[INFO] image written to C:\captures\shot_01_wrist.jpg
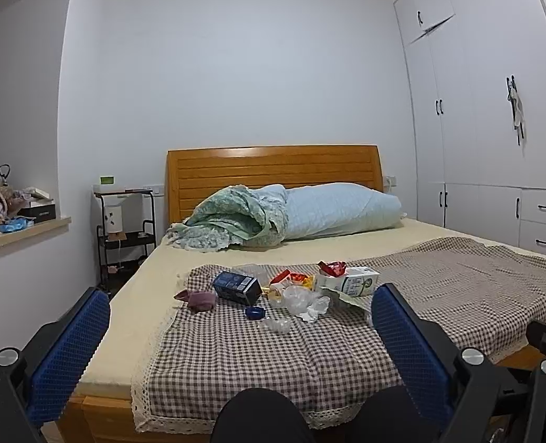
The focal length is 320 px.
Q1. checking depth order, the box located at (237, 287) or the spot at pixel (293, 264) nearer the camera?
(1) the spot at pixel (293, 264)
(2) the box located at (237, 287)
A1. 2

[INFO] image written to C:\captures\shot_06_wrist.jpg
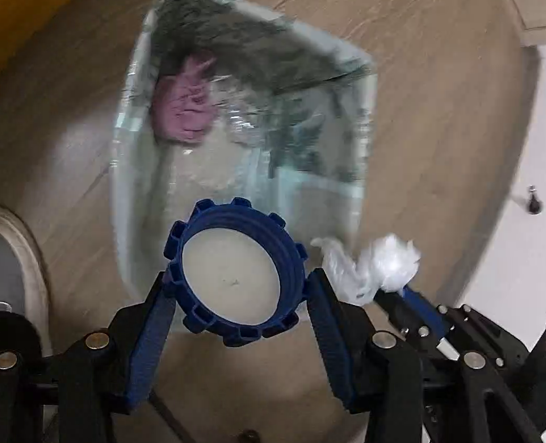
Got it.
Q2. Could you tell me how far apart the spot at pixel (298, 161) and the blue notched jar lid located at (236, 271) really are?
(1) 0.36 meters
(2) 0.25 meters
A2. 2

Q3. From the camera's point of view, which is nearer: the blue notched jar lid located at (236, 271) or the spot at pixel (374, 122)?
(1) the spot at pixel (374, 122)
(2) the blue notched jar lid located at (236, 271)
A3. 2

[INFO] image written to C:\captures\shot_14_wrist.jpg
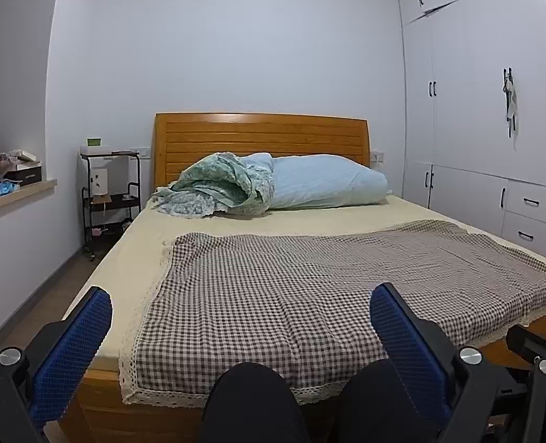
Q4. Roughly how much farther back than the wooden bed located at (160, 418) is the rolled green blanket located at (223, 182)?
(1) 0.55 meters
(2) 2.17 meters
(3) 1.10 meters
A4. 3

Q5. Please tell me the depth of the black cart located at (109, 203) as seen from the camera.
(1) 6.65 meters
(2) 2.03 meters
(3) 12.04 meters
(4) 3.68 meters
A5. 2

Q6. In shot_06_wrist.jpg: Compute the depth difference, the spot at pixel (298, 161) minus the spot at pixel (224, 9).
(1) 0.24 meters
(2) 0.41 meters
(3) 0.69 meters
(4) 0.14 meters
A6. 4

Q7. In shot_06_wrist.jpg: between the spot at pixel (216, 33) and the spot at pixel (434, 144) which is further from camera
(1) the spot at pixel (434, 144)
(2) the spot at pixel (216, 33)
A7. 1

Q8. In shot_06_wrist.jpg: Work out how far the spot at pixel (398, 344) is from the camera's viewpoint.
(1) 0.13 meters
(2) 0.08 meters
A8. 2

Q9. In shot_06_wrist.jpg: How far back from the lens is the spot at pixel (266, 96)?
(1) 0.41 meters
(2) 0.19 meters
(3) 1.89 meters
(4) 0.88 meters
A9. 1

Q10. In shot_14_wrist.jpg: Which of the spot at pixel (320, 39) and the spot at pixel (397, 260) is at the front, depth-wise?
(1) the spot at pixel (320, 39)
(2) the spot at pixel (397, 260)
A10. 2

